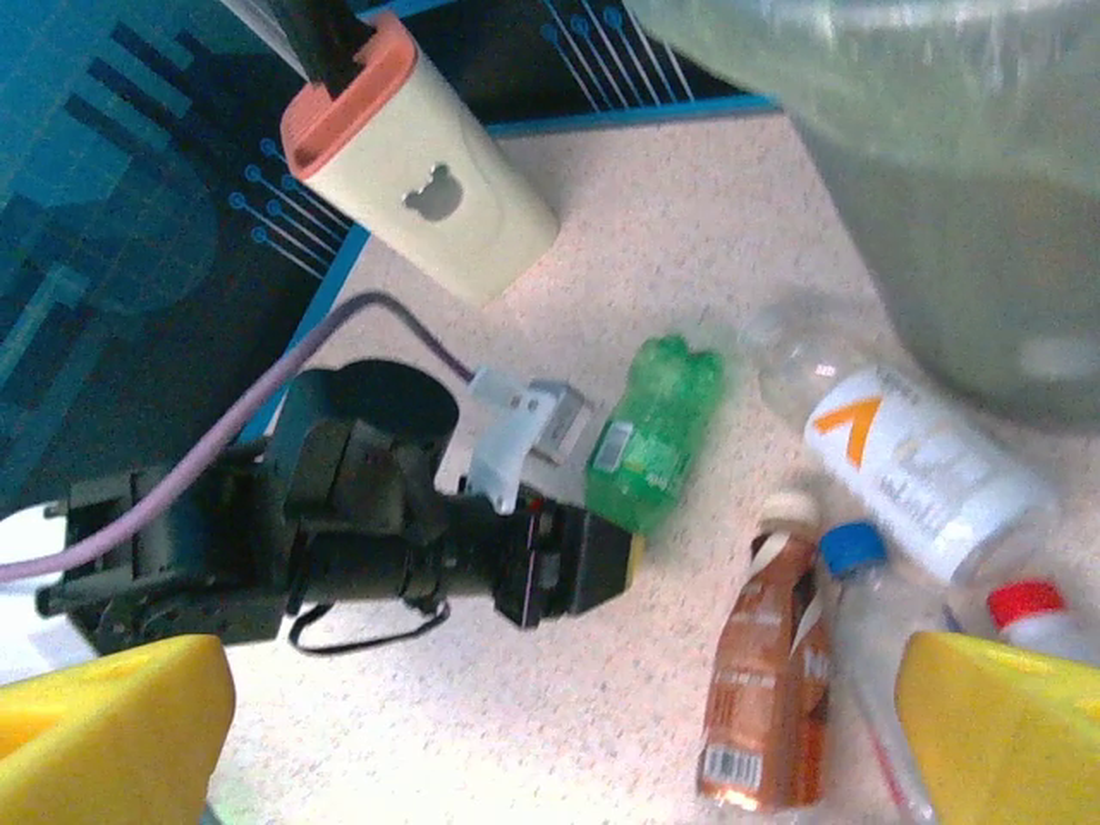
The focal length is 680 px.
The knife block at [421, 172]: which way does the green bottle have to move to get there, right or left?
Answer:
Left.
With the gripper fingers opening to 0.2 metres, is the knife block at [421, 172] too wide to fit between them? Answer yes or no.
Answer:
No.
